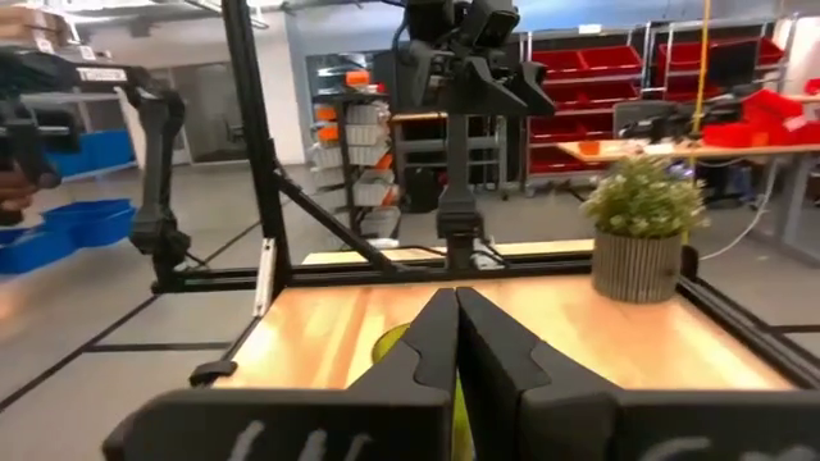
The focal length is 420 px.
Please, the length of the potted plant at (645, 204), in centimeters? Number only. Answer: 23.6
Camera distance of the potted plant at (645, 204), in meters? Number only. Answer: 0.619
